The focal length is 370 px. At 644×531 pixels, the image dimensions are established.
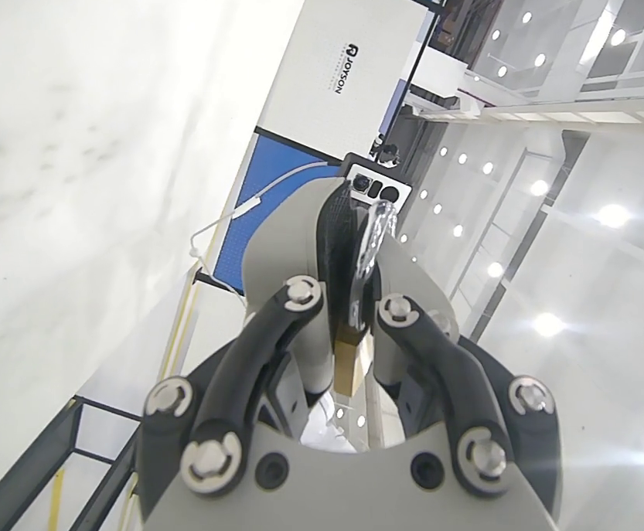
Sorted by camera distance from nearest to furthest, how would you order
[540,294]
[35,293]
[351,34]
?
[35,293]
[351,34]
[540,294]

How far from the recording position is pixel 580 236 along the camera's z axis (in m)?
6.133

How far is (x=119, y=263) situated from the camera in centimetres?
33.8

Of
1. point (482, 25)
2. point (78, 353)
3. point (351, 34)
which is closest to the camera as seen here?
point (78, 353)

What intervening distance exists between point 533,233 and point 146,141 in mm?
8411

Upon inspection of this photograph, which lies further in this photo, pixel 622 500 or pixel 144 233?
pixel 622 500

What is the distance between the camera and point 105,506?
1.891 metres

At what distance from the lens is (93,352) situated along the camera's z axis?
15.34 inches

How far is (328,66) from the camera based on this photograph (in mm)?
2889

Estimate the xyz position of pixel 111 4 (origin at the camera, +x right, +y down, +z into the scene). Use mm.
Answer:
(-104, -127, 169)

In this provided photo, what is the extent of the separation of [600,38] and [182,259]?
7.944 metres

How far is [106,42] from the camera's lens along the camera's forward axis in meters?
0.180

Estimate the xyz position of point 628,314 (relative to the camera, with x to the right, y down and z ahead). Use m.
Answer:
(4.708, 0.807, 5.299)

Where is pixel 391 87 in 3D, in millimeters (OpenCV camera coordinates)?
(570, -1467, 2869)

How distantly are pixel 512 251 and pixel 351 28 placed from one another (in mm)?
6335

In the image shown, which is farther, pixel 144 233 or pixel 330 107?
pixel 330 107

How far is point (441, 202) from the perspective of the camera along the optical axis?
30.387 feet

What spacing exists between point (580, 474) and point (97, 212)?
24.943 feet

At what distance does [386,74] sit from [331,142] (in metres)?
0.731

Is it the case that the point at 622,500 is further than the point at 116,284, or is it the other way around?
the point at 622,500

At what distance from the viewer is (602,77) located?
17.981 feet

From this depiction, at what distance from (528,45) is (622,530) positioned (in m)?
8.778

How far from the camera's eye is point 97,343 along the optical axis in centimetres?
38.4
